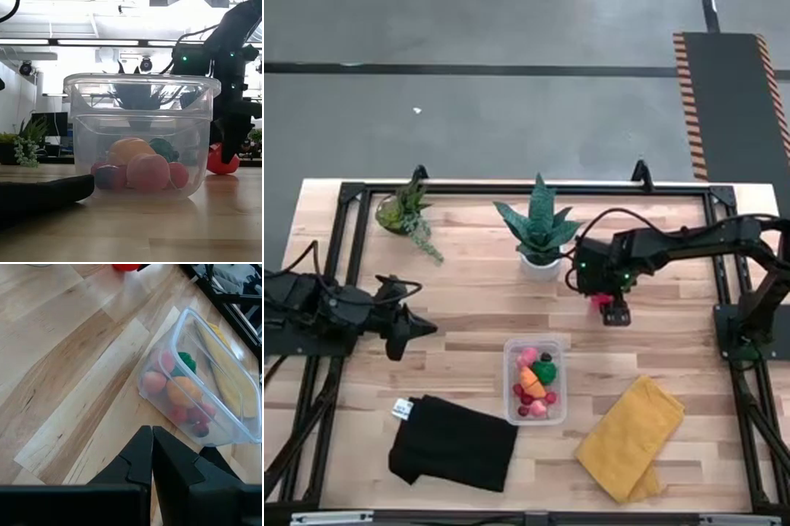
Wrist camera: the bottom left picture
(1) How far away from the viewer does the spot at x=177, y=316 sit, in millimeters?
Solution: 476 mm
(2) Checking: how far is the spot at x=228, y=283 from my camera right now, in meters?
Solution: 0.650 m
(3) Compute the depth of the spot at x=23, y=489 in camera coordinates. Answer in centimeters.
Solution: 3.4 cm
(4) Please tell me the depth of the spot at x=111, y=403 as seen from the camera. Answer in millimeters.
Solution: 272 mm
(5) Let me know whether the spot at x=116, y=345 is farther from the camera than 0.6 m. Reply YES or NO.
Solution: NO
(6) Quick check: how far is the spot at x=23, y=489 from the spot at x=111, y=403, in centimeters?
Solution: 23.8 cm
